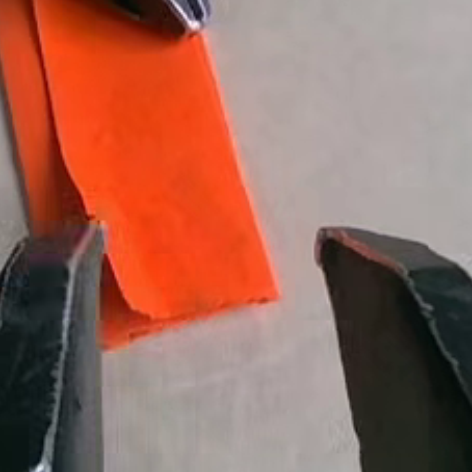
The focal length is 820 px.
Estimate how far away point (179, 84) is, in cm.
17.1
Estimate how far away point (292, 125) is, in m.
0.168
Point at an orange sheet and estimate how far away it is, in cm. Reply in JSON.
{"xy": [123, 138], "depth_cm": 16.5}
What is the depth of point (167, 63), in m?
0.173
